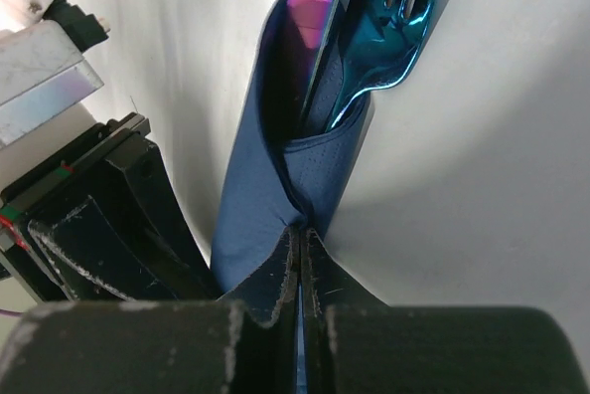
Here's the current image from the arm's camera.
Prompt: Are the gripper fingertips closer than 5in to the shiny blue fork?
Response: Yes

